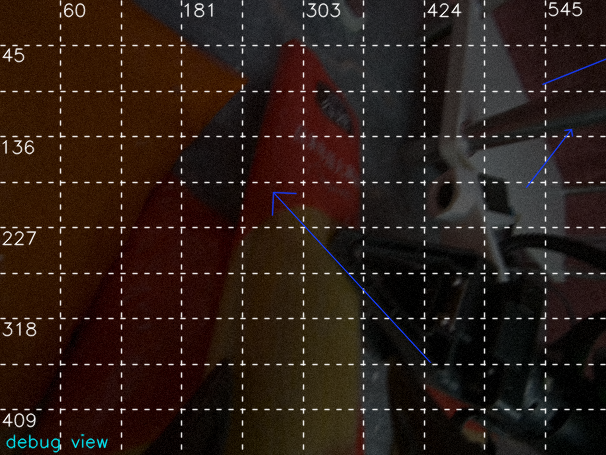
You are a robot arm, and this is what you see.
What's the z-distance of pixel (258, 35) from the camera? 18.0 cm.
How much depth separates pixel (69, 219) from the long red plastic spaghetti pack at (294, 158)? 5.2 cm.
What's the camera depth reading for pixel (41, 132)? 7.5 cm.
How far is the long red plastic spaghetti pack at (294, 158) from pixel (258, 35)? 10.8 cm.
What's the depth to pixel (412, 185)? 29.0 cm.
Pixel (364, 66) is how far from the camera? 24.8 cm.
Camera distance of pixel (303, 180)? 13.1 cm.
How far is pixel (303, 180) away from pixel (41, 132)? 9.4 cm.
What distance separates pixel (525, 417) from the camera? 12.7 cm.
